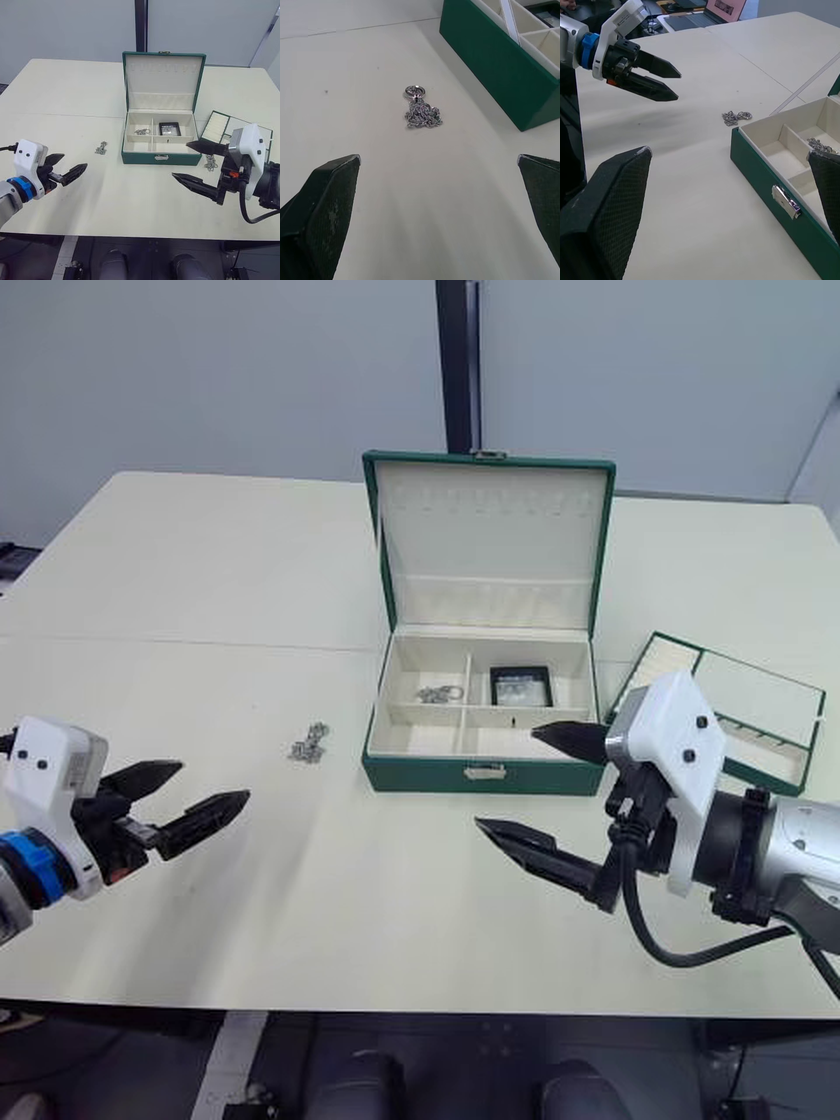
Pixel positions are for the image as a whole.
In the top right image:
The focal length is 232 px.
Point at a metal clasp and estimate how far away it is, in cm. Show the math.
Position in the image: (786, 201)
Edge pixels: (772, 187), (798, 216)
Size in the image = sqrt((798 - 772)^2 + (216 - 187)^2) = 39 px
Actual size ≈ 3.7 cm
Depth = focal length * actual size / size in the image = 232 * 3.7 / 39 = 22.0 cm
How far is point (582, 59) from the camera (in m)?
0.313
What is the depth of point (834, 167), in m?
0.083
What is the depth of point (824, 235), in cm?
19.6
